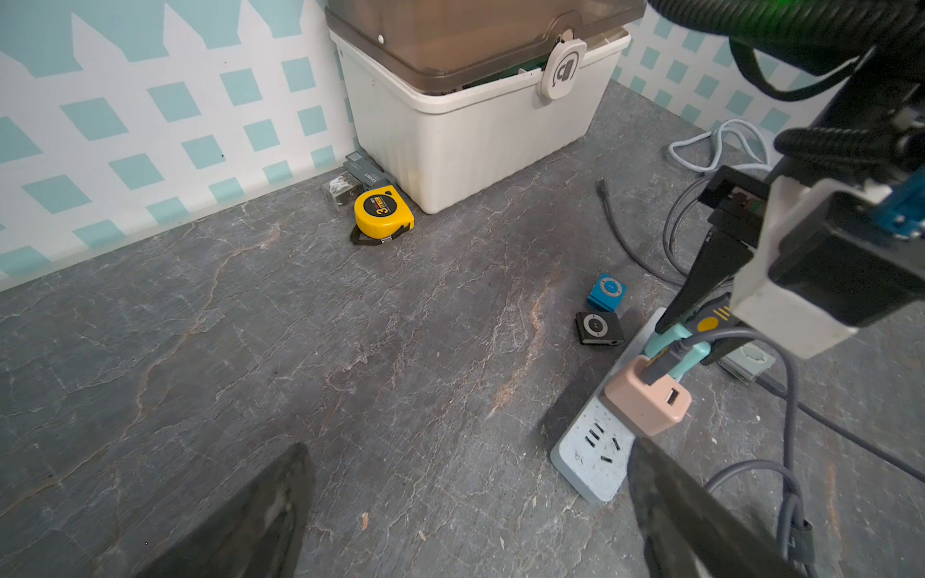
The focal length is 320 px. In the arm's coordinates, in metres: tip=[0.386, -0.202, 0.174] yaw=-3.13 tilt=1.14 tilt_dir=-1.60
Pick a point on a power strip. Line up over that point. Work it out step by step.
Power strip: pixel (589, 454)
Where the gripper would land: (445, 514)
Error right in the picture ≈ 0.099 m
Error up in the picture ≈ 0.032 m
Picture right, in the arm's axes = (cos(yaw), sin(yaw)) = (cos(-3.13), sin(-3.13)) = (-1.000, -0.012)
Picture up, in the arm's axes = (-sin(yaw), cos(yaw)) = (0.012, -1.000)
Move = error right × picture right + error up × picture up = 0.099 × (-1.000, -0.012) + 0.032 × (0.012, -1.000) = (-0.099, -0.033) m
New position = tip + move = (0.386, -0.202) + (-0.099, -0.033) = (0.287, -0.235) m
Length of the move = √((-0.099)² + (-0.033)²) = 0.104 m
Lined up already (within 0.02 m)? 0.104 ≥ 0.02, so no
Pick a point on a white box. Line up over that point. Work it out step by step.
White box: pixel (454, 141)
Where the gripper would land: (445, 514)
Error right in the picture ≈ -0.007 m, ignoring height (the point only appears right of the landing spot because of the viewpoint)
Error up in the picture ≈ 0.270 m
Picture right, in the arm's axes = (cos(yaw), sin(yaw)) = (cos(-3.13), sin(-3.13)) = (-1.000, -0.012)
Picture up, in the arm's axes = (-sin(yaw), cos(yaw)) = (0.012, -1.000)
Move = error right × picture right + error up × picture up = -0.007 × (-1.000, -0.012) + 0.270 × (0.012, -1.000) = (0.010, -0.270) m
New position = tip + move = (0.386, -0.202) + (0.010, -0.270) = (0.396, -0.472) m
Length of the move = √(0.010² + (-0.270)²) = 0.270 m
Lined up already (within 0.02 m)? 0.270 ≥ 0.02, so no
